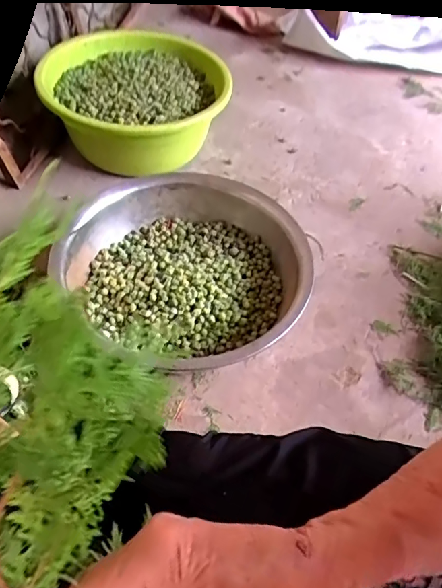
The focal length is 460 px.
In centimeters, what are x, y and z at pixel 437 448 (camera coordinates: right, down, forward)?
(12.8, 9.1, 27.0)

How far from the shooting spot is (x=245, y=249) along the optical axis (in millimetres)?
909

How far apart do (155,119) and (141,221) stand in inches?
9.59

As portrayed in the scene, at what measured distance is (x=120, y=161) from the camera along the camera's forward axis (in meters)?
1.03

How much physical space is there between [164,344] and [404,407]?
0.43 m

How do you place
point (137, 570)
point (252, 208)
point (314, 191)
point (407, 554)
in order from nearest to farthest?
point (137, 570) < point (407, 554) < point (252, 208) < point (314, 191)

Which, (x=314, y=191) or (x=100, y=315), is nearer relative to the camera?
(x=100, y=315)

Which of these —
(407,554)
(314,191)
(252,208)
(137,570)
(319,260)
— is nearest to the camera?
(137,570)

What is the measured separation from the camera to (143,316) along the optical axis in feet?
2.58

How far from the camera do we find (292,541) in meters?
0.21

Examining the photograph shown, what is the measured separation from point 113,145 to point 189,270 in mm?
362

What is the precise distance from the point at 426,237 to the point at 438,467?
0.92 m

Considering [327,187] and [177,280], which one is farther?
[327,187]

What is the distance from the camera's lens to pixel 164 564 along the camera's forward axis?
0.655ft

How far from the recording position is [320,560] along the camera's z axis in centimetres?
21.0

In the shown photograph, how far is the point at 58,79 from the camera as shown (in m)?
1.07

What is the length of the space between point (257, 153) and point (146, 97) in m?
0.32

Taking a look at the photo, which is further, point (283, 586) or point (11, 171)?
point (11, 171)

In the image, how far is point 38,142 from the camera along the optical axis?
105.7 cm

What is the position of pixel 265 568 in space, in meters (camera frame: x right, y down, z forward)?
(0.020, 0.121, 0.202)

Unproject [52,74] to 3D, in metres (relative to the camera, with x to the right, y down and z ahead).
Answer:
(-0.385, -0.504, 1.047)

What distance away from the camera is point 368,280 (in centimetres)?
98.0

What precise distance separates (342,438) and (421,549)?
18.1 cm
